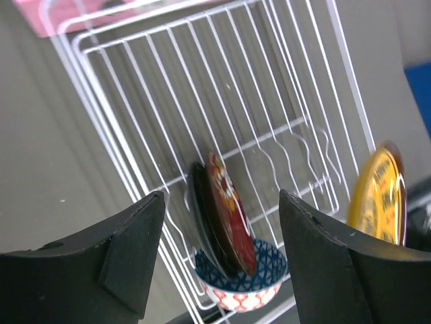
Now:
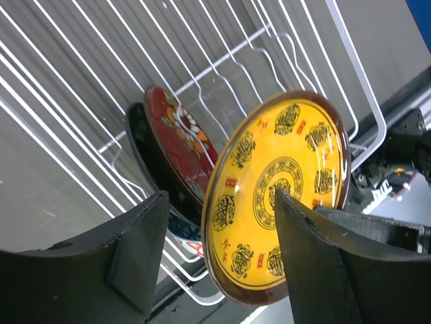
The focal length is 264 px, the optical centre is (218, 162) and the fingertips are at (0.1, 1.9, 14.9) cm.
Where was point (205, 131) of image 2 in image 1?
[238, 191]
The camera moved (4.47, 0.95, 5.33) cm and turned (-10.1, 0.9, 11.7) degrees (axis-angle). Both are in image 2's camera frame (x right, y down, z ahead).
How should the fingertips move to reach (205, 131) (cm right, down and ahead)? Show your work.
Match in image 1: (238, 191)
Lens distortion: small
Without the rotation = (238, 191) rotated by (10.1, -0.9, -11.7) degrees = (235, 140)
Shift in x = 235 - 205 = 30 px
Pixels from centre = 235 - 218 = 17 px
Depth = (focal length * move right - pixels from centre * move ahead) / shift = (264 * 4.47 - 17 * 5.33) / 30 = (1180.08 - 90.61) / 30 = 1089.47 / 30 = 36.3 cm
Right of the camera = (x - centre x) * depth / focal length = (205 - 218) * 36.3 / 264 = -1.8 cm
Down from the camera = (y - centre y) * depth / focal length = (131 - 162) * 36.3 / 264 = -4.3 cm
From the fingertips = (right, down, depth) - fingertips = (-1.8, -4.3, 36.3) - (0.1, 1.9, 14.9) = (-1.9, -6.2, 21.4) cm
Between the fingers? no
